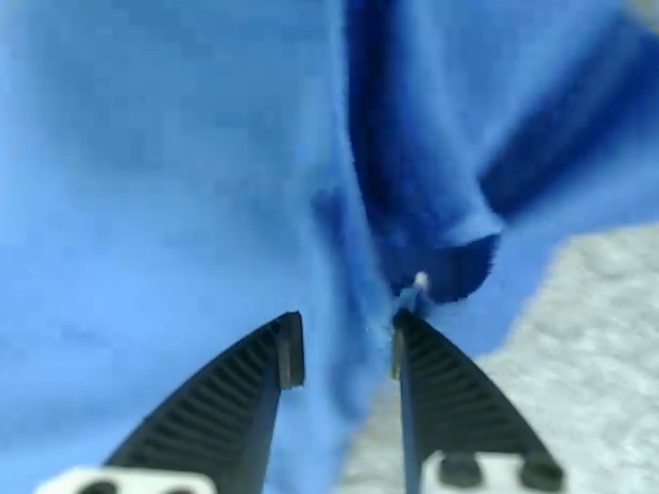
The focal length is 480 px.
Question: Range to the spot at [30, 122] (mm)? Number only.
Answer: 131

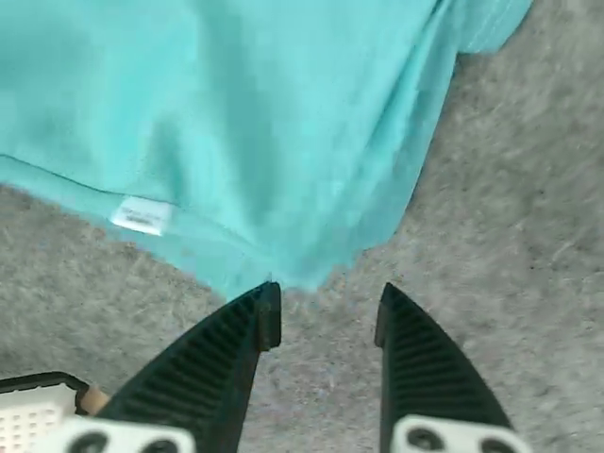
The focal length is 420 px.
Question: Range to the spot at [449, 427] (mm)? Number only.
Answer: 76

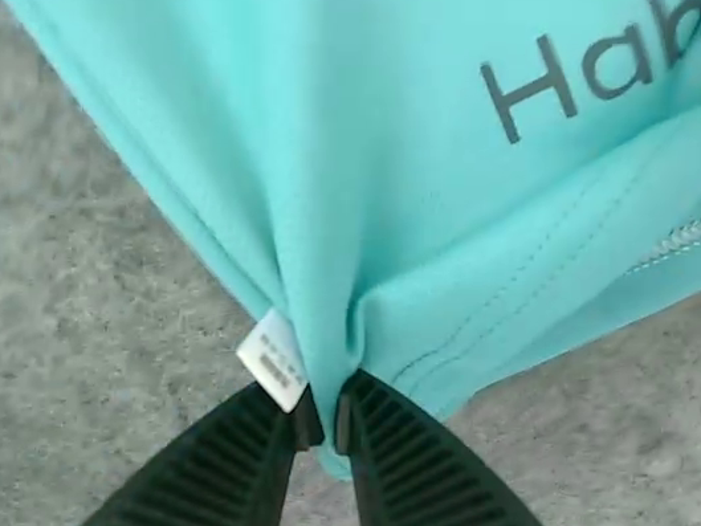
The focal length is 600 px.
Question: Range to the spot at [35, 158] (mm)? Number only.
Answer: 156

